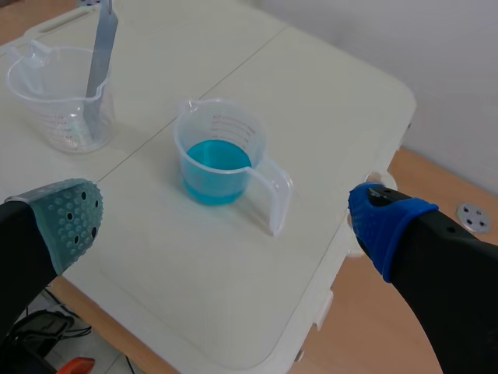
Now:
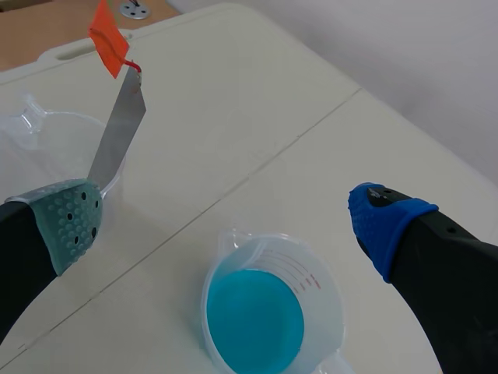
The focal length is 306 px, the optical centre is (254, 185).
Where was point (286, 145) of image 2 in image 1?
[232, 71]
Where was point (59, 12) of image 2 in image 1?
[22, 10]
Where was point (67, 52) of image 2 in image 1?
[46, 27]
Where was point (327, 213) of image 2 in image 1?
[268, 112]
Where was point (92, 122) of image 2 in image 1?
[84, 52]
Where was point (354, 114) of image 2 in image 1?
[284, 45]
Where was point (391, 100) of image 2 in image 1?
[322, 38]
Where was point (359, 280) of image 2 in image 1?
[295, 150]
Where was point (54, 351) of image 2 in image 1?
hidden
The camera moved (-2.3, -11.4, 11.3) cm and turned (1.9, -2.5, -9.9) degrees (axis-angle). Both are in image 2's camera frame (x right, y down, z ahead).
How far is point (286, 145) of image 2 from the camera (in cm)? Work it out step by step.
Same point in image 1: (232, 71)
Lens distortion: small
With the camera's turn undone = (232, 71) rotated by (-1.9, 2.5, 9.9) degrees = (264, 82)
Parallax in y = 82 - 145 = -63 px
Pixels from centre = 82 - 185 = -103 px
Depth = (focal length * move down - pixels from centre * move ahead) / parallax = (306 * (-11.4) - (-103) * 11.3) / (-63) = (-3488.4 - (-1163.9)) / (-63) = -2324.5 / (-63) = 36.9 cm
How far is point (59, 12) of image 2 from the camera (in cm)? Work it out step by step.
Same point in image 1: (22, 10)
Lens distortion: small
With the camera's turn undone = (22, 10) rotated by (-1.9, 2.5, 9.9) degrees = (77, -6)
Parallax in x = 77 - 59 = 18 px
Pixels from centre = 77 - 254 = -177 px
Depth = (focal length * move right - pixels from centre * move ahead) / parallax = (306 * (-2.3) - (-177) * 11.3) / 18 = (-703.8 - (-2000.1)) / 18 = 1296.3 / 18 = 72.0 cm
